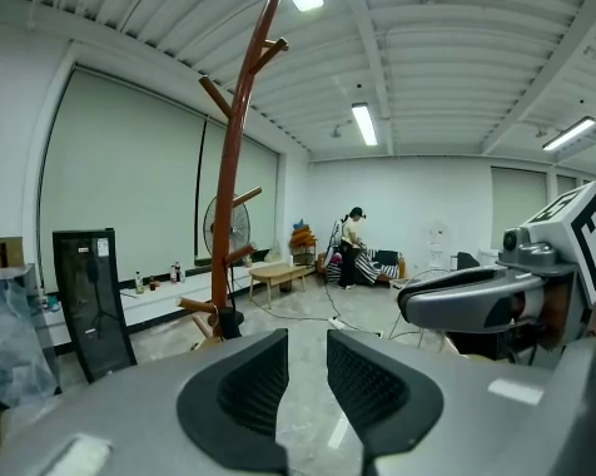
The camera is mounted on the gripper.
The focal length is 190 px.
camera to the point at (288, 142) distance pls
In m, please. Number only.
3.49

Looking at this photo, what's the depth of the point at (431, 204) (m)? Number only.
3.10

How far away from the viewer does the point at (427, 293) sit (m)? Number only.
0.12

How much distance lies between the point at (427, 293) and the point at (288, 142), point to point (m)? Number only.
3.89

